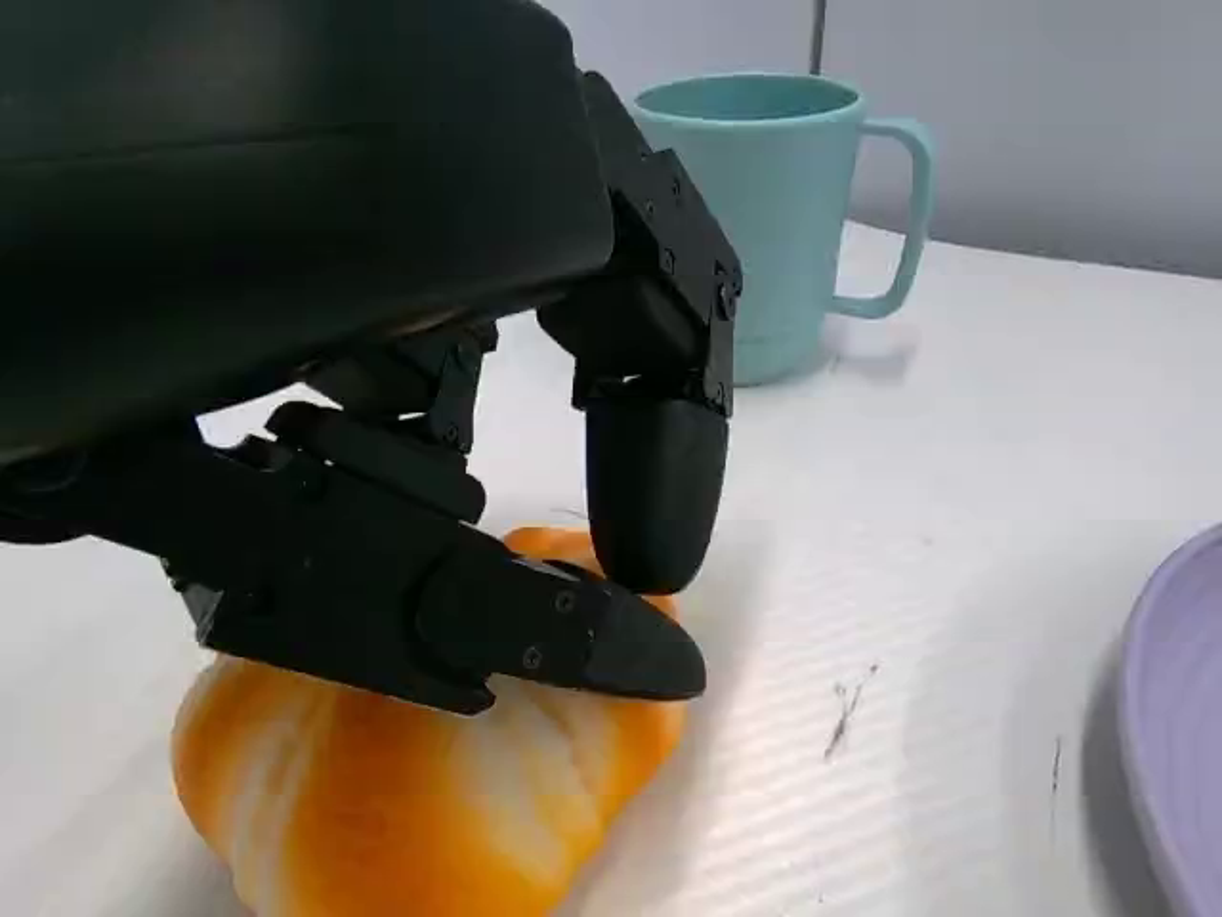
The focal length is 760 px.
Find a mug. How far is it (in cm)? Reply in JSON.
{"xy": [766, 144], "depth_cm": 22.9}
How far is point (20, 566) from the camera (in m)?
0.224
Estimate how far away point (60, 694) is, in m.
0.186
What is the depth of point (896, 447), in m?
0.259
